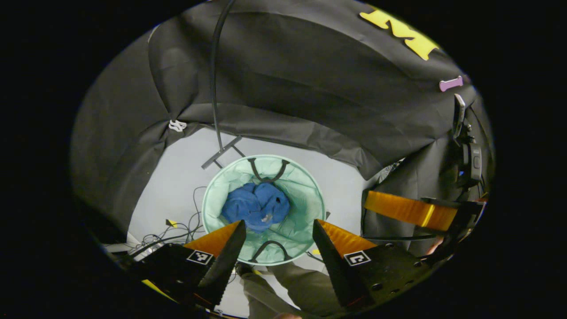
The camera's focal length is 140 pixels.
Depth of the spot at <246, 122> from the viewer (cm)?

75.8 centimetres.

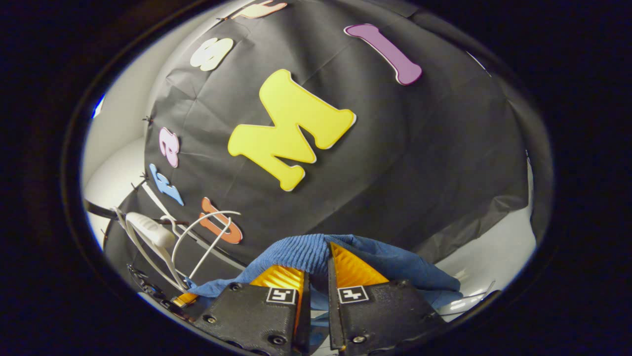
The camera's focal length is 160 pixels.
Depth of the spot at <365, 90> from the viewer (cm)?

32.8 centimetres.

